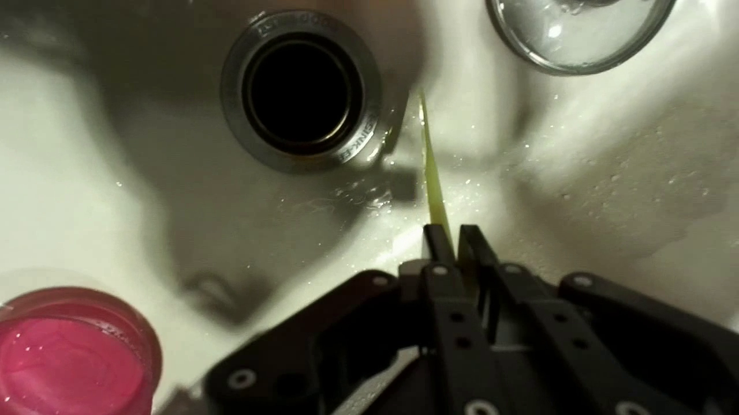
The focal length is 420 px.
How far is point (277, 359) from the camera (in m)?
0.090
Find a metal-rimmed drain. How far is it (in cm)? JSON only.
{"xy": [301, 82], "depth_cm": 30.7}
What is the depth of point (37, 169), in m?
0.272
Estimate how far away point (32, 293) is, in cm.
28.6
